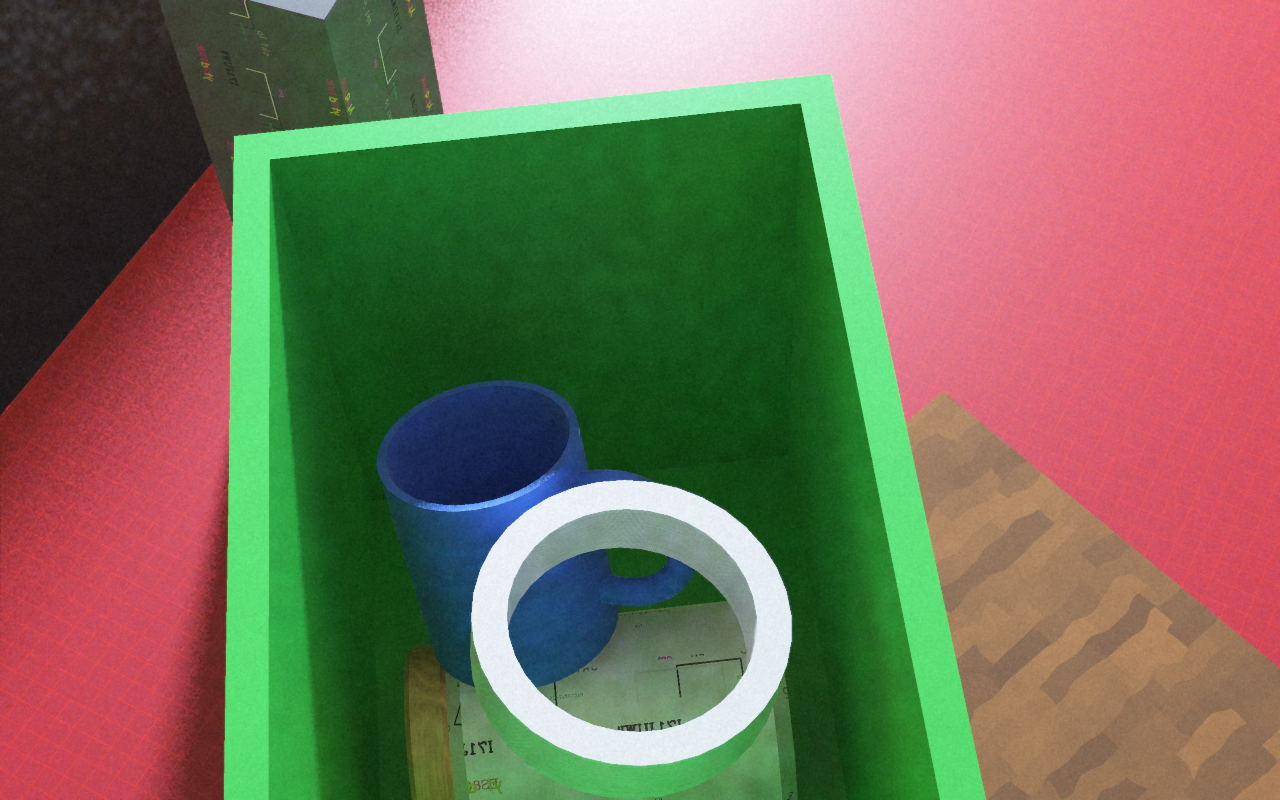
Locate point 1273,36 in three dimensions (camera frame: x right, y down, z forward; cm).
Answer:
(30.7, -17.6, 96.8)

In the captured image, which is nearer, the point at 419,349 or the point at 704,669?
the point at 704,669

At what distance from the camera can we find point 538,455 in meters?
0.699

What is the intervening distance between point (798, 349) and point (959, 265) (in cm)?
17.2

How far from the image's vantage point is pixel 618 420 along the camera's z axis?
0.807 metres

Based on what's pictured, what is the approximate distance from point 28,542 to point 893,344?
0.378 meters

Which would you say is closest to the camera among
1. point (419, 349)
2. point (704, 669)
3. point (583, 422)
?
point (704, 669)

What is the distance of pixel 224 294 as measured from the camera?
906 mm

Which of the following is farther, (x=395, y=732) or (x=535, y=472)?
(x=395, y=732)

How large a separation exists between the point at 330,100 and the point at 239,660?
27.7 cm

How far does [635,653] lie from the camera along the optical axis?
69.6cm

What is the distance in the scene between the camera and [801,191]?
688 millimetres

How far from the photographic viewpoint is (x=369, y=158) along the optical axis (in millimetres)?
663

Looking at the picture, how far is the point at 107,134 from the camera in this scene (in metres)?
1.173

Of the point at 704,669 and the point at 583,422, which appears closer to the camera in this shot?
the point at 704,669

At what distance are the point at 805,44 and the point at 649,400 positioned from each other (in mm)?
263

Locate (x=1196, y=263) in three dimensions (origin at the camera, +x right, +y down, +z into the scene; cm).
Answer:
(24.9, -6.1, 89.3)

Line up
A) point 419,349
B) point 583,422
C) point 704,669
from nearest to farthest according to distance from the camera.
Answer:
point 704,669 → point 419,349 → point 583,422

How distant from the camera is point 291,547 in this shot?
0.616m

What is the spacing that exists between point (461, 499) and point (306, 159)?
0.133 meters

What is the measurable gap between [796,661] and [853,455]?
0.604ft

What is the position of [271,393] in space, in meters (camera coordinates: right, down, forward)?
(-0.112, -0.002, 0.609)

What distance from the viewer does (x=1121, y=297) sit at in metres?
0.884
